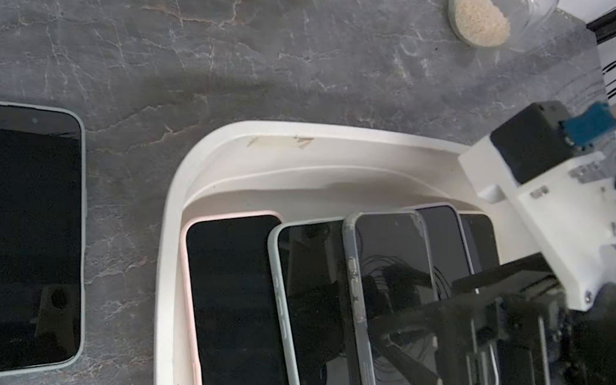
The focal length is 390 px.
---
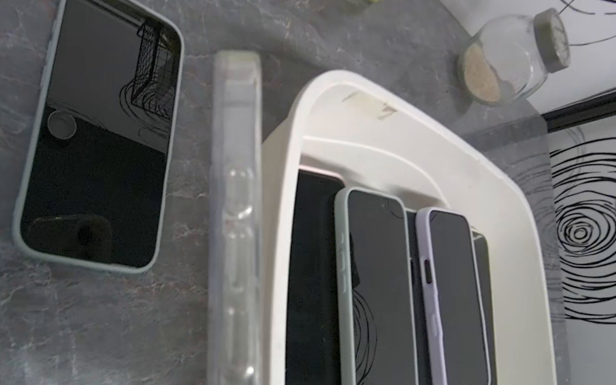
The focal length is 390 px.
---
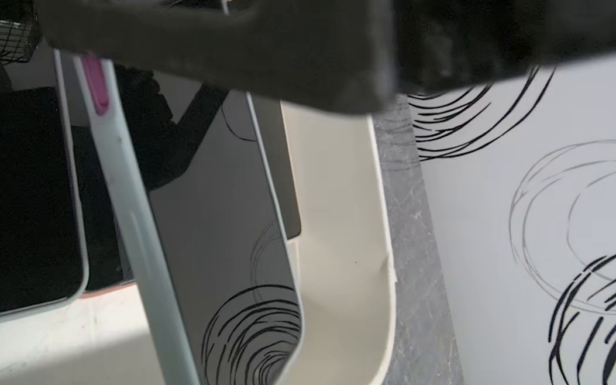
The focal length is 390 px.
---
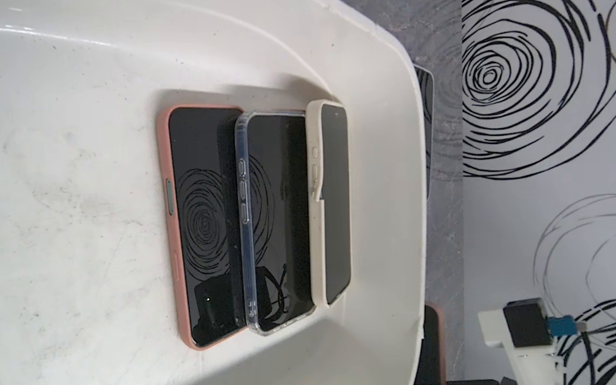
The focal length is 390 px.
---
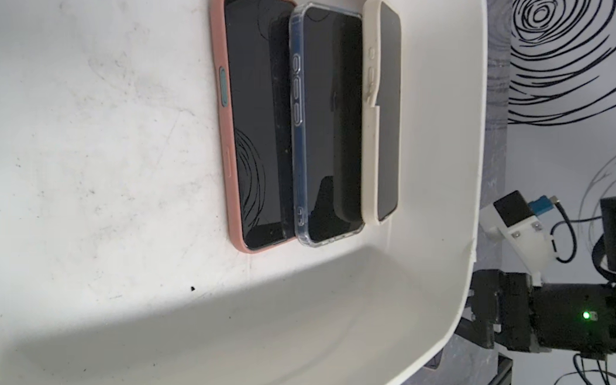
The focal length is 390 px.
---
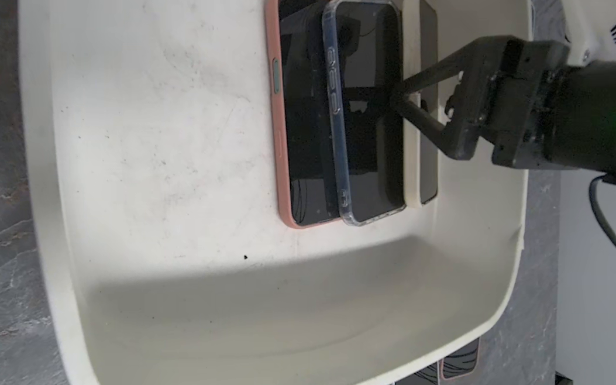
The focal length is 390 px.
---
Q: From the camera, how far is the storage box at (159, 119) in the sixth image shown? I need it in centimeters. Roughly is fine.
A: Its depth is about 21 cm.
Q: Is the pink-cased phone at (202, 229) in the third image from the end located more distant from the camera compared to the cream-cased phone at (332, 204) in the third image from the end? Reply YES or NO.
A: NO
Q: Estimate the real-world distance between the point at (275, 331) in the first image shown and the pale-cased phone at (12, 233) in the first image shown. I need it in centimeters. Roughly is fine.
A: They're about 17 cm apart.
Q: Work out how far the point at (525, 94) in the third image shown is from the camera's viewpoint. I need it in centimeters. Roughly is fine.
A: Around 60 cm.
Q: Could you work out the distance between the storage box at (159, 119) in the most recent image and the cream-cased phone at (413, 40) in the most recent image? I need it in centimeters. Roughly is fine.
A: About 20 cm, straight-line.
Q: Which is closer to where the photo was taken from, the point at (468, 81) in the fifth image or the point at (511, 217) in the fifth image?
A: The point at (468, 81) in the fifth image, it seems.
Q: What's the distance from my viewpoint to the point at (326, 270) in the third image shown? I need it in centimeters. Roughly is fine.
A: The point at (326, 270) in the third image shown sits about 29 cm away.
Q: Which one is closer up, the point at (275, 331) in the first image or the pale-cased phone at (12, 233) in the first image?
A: That's the pale-cased phone at (12, 233) in the first image.
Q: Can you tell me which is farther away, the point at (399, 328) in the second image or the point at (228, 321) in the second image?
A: The more distant is the point at (399, 328) in the second image.
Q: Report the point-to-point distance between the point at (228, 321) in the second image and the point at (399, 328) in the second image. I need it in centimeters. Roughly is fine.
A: ~24 cm
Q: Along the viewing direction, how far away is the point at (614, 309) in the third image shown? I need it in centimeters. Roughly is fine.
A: 56 cm or so.
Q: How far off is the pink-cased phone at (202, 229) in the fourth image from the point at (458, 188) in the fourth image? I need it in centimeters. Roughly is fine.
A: Best guess: 49 cm.
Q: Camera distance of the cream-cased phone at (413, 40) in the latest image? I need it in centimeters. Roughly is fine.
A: Close to 32 cm.
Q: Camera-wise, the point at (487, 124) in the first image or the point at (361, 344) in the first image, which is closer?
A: I'd say the point at (361, 344) in the first image.
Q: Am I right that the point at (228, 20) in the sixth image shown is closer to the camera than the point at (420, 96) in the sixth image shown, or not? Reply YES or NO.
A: YES
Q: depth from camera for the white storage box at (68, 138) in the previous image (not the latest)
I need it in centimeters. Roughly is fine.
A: I'd estimate 17 cm.
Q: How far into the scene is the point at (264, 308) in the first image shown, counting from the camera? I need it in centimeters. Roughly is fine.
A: Close to 25 cm.
